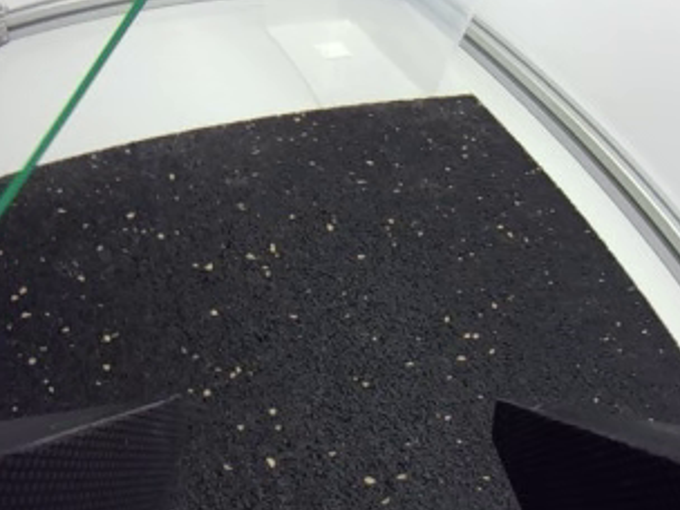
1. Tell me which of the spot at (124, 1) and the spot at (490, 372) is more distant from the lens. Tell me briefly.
The farther one is the spot at (124, 1).
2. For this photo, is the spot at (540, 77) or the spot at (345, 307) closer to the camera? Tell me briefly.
The spot at (345, 307), it seems.
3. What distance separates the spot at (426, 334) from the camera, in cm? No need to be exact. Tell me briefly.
Depth: 35 cm.
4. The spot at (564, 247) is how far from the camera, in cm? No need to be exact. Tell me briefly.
Estimated at 43 cm.
